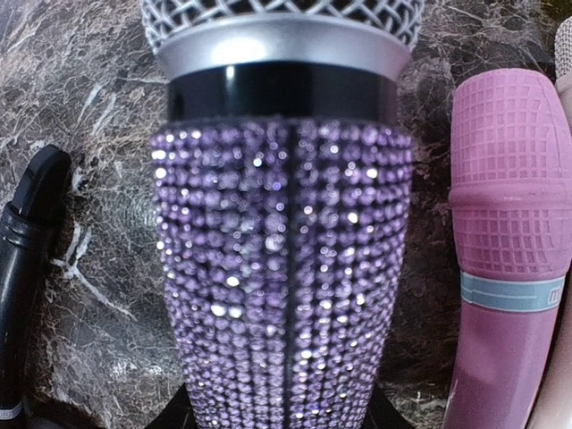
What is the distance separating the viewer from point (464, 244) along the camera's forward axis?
8.0 centimetres

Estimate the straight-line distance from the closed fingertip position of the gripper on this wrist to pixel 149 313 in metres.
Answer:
0.066

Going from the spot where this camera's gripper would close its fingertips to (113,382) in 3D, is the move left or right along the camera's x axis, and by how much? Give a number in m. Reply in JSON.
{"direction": "left", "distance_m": 0.086}

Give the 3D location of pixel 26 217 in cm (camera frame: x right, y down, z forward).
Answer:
(-11.9, 0.1, 11.2)

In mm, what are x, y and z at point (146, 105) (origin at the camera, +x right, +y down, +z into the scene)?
(-61, -51, 127)

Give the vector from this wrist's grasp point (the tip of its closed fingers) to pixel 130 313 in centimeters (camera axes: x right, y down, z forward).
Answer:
(-6.8, -0.7, 3.3)

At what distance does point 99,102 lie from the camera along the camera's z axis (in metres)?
0.133

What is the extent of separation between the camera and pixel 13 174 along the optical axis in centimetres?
14.7

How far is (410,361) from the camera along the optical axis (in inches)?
4.07

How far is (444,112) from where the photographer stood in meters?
0.104

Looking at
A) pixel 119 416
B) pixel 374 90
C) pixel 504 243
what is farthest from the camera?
pixel 119 416

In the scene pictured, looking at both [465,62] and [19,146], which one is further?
[19,146]

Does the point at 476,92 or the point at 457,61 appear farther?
the point at 457,61

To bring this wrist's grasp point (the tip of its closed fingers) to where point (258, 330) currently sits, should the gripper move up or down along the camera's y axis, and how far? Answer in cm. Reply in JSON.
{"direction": "up", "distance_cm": 3.3}

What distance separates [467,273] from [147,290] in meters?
0.124

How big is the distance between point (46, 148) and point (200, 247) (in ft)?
0.426

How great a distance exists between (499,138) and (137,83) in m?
0.150

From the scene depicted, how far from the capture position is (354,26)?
0.041 meters

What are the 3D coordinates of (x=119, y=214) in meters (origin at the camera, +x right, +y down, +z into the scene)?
(-0.073, -0.001, 0.128)

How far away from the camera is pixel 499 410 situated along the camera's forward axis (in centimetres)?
6.8

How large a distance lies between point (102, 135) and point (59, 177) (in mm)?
30

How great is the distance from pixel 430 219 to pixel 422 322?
0.129 feet

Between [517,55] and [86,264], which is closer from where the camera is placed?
[517,55]

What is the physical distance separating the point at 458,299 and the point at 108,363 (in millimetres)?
165

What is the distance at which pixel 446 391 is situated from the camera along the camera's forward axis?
0.327ft

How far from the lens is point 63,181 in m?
0.126

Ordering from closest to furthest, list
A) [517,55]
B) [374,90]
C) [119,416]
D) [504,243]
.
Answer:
[374,90]
[504,243]
[517,55]
[119,416]
